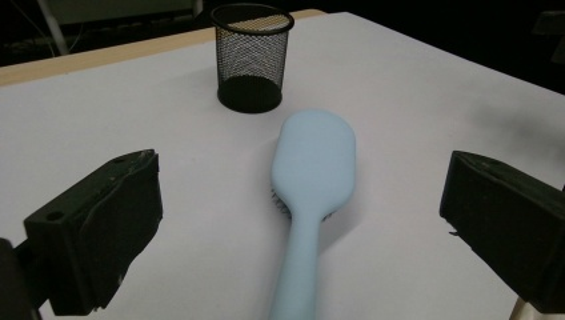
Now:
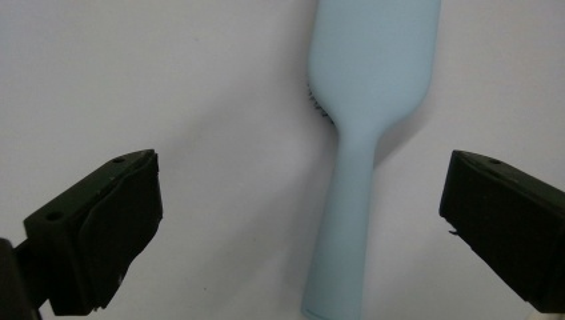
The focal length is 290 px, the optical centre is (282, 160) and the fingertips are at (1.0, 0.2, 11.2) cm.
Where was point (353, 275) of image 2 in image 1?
out of view
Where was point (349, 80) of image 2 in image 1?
[299, 178]
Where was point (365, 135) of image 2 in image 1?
[312, 214]
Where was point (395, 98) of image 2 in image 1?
[331, 190]
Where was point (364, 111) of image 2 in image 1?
[310, 198]
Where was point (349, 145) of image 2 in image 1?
[299, 221]
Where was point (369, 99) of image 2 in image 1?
[313, 190]
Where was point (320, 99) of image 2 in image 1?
[278, 190]
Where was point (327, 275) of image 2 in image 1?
out of view
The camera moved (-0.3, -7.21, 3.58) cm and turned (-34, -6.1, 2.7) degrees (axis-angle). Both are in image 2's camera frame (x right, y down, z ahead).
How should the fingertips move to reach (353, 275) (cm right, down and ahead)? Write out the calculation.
Same point in image 1: out of view, so can't triangulate
Depth by eye ≈ 14.4 cm
Right of the camera = (x - centre x) × depth / focal length = (353 - 282) × 14.4 / 290 = 3.5 cm
Down from the camera = (y - centre y) × depth / focal length = (275 - 160) × 14.4 / 290 = 5.7 cm
Offset = (right, down, depth) - fingertips = (3.5, 5.7, 14.4) - (1.0, 0.2, 11.2) = (2.5, 5.5, 3.2) cm
Would closing now pinch that exact spot? no
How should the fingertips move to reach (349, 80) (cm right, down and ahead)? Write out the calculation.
Same point in image 1: (299, 178)
Lens distortion: small
Without the rotation = (299, 178) rotated by (34, 6.1, -2.7) degrees = (333, -14)
Disparity in y = -14 - 80 = -94 px
Pixels from centre = -14 - 160 = -174 px
Depth = (focal length × move down - pixels from centre × move ahead) / disparity = (290 × (-7.21) - (-174) × 3.58) / (-94) = (-2090.9 - (-622.92)) / (-94) = -1467.98 / (-94) = 15.6 cm
Right of the camera = (x - centre x) × depth / focal length = (349 - 282) × 15.6 / 290 = 3.6 cm
Down from the camera = (y - centre y) × depth / focal length = (80 - 160) × 15.6 / 290 = -4.3 cm
Offset = (right, down, depth) - fingertips = (3.6, -4.3, 15.6) - (1.0, 0.2, 11.2) = (2.6, -4.5, 4.4) cm
Would closing now pinch that exact spot? no
